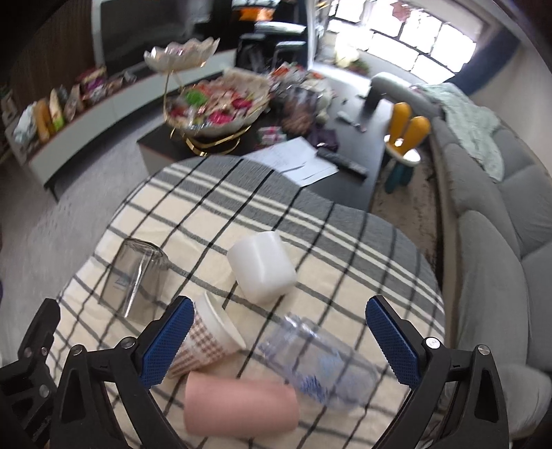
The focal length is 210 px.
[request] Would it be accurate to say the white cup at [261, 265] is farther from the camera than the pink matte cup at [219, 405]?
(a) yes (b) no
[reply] a
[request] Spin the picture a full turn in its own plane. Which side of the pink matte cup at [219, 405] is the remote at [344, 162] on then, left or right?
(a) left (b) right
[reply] b
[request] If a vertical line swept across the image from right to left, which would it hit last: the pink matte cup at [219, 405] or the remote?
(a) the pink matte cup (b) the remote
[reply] a
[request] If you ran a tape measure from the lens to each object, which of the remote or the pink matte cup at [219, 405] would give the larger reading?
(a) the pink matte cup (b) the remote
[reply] b
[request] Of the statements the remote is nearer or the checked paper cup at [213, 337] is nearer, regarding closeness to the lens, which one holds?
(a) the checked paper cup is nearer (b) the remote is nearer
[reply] a
